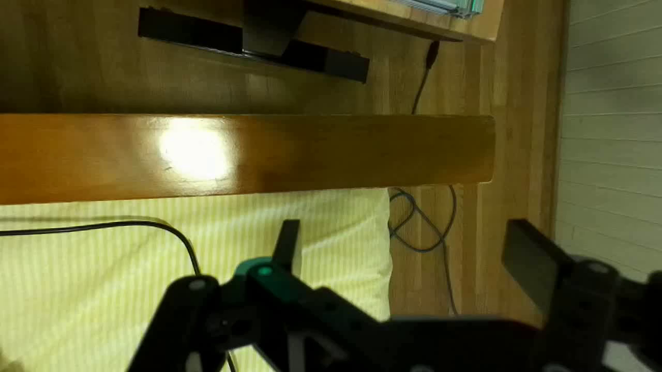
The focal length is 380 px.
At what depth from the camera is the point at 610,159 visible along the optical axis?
4.107 feet

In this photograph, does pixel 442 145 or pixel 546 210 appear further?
pixel 546 210

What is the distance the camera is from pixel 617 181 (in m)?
1.24

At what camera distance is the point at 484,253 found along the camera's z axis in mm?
1429

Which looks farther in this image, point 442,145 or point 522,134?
point 522,134

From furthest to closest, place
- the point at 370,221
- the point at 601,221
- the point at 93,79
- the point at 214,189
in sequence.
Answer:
the point at 601,221 → the point at 93,79 → the point at 370,221 → the point at 214,189

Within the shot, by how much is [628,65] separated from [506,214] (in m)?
0.60

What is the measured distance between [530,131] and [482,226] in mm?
388

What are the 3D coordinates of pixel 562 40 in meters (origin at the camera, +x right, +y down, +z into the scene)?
(0.816, -0.526, 1.350)

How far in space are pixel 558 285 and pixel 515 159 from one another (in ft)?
4.64

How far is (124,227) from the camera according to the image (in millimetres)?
363

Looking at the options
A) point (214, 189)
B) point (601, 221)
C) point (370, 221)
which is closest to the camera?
point (214, 189)

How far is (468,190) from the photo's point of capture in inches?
54.09

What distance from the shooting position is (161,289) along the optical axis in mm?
386

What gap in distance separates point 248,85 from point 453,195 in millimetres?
796

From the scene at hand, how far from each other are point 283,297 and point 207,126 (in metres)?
0.21

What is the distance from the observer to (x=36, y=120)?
0.845ft

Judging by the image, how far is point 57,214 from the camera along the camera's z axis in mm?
343

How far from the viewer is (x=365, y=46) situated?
1.14 meters

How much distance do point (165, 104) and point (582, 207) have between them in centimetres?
143.0

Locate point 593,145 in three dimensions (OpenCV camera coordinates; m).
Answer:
(0.893, -0.143, 1.301)

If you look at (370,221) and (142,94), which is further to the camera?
(142,94)

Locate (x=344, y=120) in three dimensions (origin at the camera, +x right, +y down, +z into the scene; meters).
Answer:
(0.009, -0.056, 0.313)
